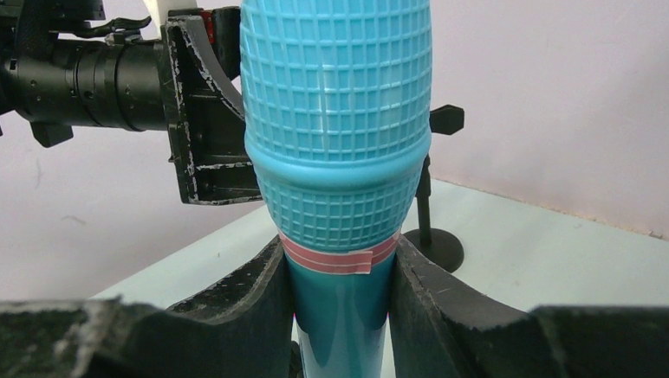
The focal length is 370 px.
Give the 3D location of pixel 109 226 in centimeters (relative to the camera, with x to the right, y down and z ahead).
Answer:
(-41.2, 6.9, 68.6)

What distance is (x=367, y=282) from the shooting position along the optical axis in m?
0.104

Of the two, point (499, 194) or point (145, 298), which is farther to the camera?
point (499, 194)

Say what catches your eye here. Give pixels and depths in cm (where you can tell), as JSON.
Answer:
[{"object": "pink tape band", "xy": [335, 257]}, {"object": "light blue microphone", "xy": [335, 116], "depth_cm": 6.8}]

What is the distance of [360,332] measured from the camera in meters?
0.119

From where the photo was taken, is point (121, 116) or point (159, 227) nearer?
point (121, 116)

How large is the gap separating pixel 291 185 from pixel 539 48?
612mm

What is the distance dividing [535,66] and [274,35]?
2.040ft

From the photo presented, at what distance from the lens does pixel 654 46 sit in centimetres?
45.6

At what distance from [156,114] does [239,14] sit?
10.1 cm

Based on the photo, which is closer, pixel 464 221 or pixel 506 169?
pixel 464 221

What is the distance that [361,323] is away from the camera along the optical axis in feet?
0.381

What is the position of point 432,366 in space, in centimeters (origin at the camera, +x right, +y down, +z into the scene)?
(1.9, 3.4, 7.1)

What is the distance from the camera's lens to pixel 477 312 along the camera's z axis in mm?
68

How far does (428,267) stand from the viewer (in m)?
0.101

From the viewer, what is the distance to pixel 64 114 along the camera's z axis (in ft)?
0.805

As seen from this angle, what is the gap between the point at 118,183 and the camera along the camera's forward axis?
2.225 feet
